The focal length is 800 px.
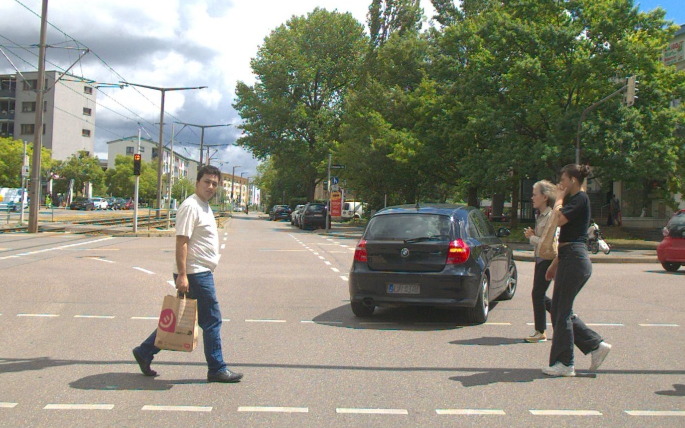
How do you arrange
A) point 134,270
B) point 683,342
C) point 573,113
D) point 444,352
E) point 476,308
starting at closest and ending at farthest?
1. point 444,352
2. point 683,342
3. point 476,308
4. point 134,270
5. point 573,113

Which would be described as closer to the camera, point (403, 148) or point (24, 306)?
point (24, 306)

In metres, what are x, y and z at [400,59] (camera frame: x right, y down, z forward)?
(3.49, -8.88, 48.45)

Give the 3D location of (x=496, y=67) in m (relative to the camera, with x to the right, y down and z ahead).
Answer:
(7.48, -6.81, 39.22)

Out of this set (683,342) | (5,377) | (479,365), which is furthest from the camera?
(683,342)

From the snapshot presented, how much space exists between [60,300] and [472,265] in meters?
5.73

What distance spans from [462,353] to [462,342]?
0.67 metres

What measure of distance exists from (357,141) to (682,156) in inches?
795

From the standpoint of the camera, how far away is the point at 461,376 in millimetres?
7055

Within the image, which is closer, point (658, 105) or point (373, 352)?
point (373, 352)

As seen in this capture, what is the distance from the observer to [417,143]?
4313cm

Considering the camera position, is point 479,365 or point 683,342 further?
point 683,342

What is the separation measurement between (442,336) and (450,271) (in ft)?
2.75

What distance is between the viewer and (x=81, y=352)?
7693 mm

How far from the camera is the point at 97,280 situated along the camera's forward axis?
46.1 ft

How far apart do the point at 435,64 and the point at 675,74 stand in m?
13.9

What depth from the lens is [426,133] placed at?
44741mm

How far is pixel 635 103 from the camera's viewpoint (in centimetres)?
3510

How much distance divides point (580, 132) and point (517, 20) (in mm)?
7733

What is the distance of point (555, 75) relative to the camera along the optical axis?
36.8m

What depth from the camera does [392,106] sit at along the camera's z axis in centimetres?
4672

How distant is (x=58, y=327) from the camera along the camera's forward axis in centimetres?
897

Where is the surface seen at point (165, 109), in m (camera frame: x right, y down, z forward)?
(-13.55, -7.59, 60.90)
